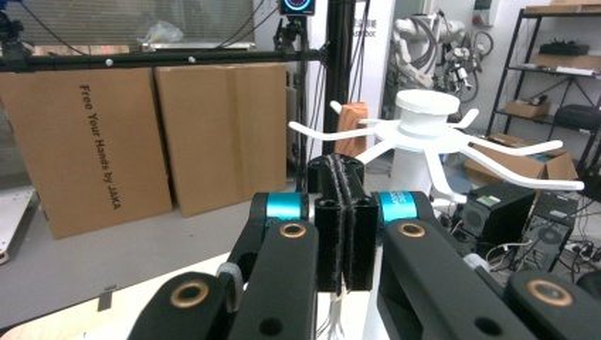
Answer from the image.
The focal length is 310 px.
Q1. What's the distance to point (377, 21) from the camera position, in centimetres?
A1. 208.2

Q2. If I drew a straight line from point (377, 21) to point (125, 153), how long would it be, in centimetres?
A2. 179.7

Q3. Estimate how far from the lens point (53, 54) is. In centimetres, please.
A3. 88.6

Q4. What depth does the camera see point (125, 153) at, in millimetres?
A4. 1711

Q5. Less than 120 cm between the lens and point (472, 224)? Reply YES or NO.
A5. NO

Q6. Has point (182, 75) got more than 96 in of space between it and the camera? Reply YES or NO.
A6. NO

